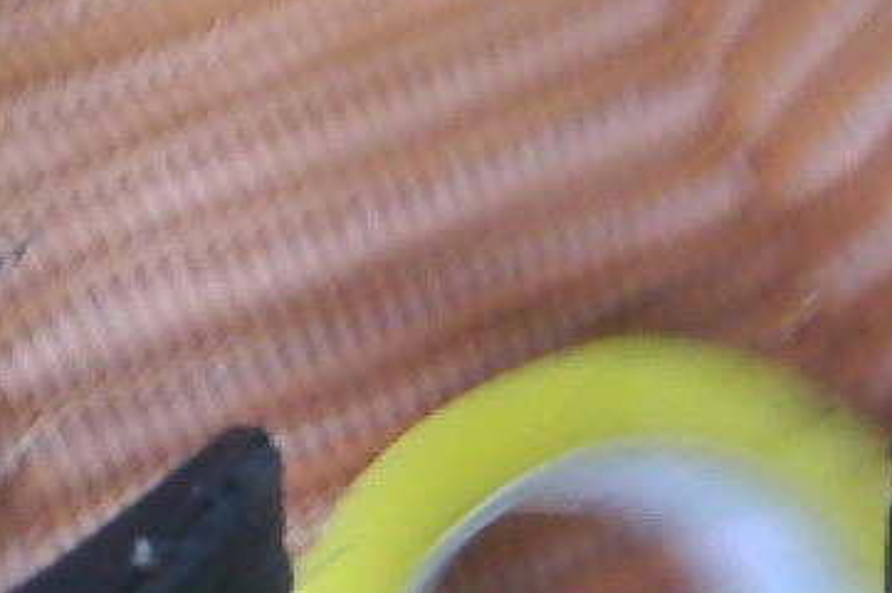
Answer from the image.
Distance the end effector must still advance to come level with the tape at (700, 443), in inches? Roughly 3.6 in.
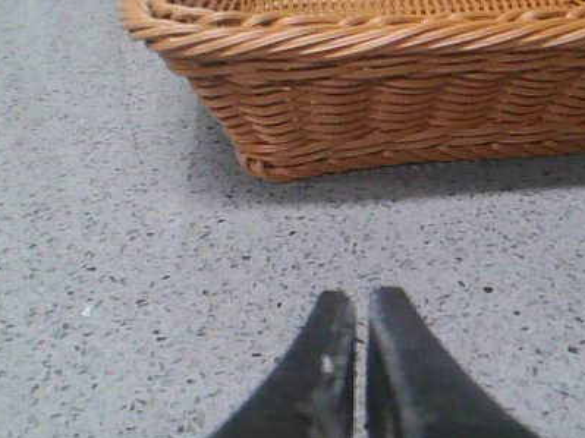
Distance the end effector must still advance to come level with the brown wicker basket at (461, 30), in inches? Roughly 4.4 in.
